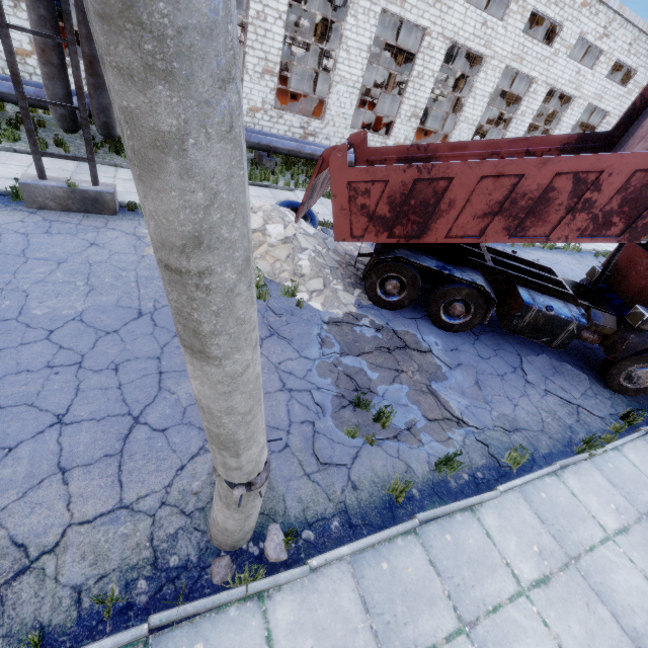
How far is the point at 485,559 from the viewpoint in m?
4.07

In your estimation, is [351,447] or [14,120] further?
[14,120]

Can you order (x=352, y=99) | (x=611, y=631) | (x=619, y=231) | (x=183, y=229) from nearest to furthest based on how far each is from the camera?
(x=183, y=229) → (x=611, y=631) → (x=619, y=231) → (x=352, y=99)

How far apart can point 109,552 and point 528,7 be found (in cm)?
2777

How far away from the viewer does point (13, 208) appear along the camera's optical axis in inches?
286

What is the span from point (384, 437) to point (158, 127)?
16.1ft

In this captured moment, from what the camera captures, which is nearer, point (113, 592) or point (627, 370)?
point (113, 592)

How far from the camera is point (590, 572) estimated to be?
4289 millimetres

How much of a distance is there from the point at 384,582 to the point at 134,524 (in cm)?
279

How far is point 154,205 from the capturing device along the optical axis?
1095 millimetres

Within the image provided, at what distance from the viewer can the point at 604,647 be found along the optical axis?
367cm

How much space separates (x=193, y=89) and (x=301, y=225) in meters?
8.03

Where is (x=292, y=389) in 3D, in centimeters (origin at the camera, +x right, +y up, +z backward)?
(-53, -108, -535)

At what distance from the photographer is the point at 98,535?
3289 mm

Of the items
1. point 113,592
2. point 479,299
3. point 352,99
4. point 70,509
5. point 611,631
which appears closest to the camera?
point 113,592

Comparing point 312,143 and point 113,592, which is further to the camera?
point 312,143

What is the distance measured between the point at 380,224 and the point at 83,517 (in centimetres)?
630

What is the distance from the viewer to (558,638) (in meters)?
3.62

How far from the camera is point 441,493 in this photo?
4609 millimetres

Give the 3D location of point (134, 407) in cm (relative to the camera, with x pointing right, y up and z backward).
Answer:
(-259, -114, -442)

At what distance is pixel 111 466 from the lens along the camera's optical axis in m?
3.80

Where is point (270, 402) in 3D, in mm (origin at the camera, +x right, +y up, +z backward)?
(-828, -1222, -5047)

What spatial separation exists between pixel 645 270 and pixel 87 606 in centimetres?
1100
